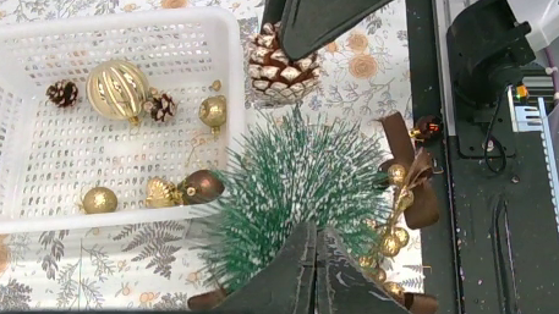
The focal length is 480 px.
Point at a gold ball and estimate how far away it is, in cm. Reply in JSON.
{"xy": [100, 199], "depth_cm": 56.5}
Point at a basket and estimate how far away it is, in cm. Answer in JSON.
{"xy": [14, 164], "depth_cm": 62.7}
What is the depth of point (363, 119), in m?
0.630
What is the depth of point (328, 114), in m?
0.635
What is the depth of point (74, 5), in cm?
72.3
